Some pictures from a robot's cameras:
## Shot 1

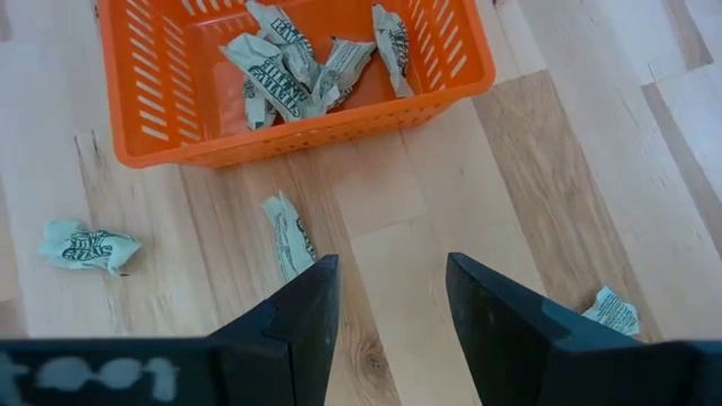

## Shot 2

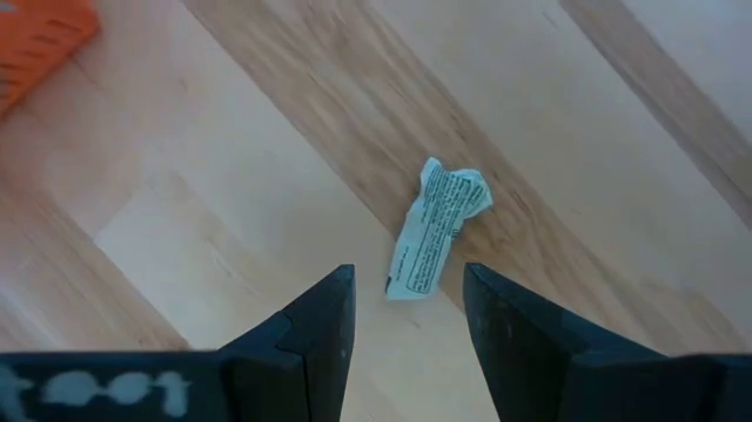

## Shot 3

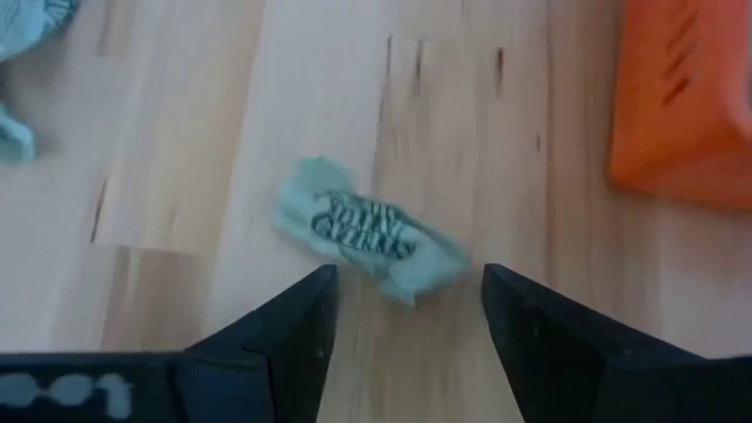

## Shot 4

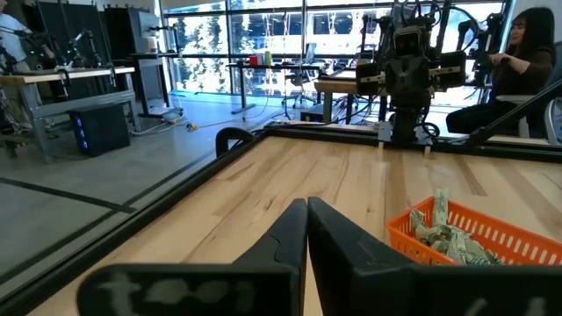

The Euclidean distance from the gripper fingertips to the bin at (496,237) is 31.7 centimetres.
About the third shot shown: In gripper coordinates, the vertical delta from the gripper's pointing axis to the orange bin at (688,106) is 5.0 centimetres up.
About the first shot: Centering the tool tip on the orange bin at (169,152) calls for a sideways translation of 8.6 centimetres to the left.
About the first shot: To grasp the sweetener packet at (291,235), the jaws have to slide left.
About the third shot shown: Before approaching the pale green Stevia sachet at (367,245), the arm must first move 1.3 centimetres to the left and 1.2 centimetres up.
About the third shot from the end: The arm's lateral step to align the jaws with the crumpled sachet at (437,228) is 0.9 centimetres to the right.
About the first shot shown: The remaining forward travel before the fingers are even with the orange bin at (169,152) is 4.3 centimetres.
